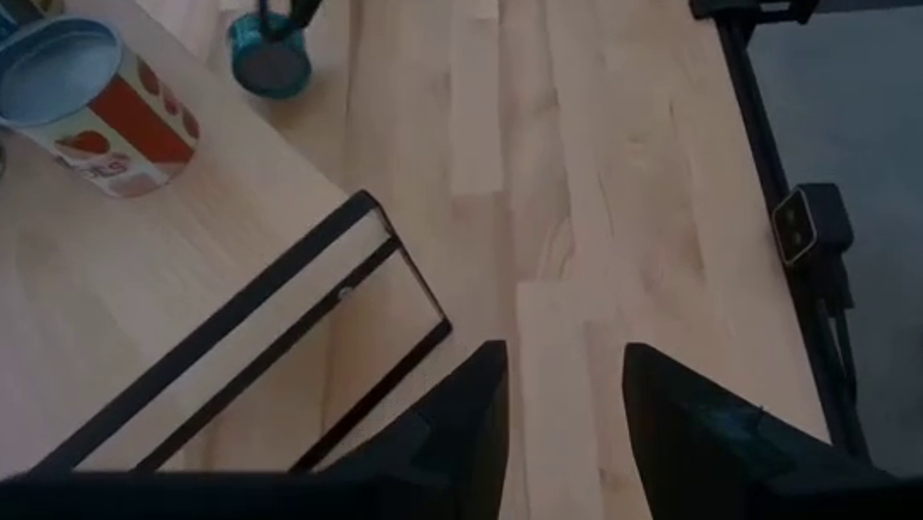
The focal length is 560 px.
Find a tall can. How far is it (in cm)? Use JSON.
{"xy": [65, 89], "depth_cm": 24.0}
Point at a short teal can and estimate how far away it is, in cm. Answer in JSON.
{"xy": [270, 65], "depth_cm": 45.1}
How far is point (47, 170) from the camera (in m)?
0.281
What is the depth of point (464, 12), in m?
0.517
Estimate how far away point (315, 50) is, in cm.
50.6
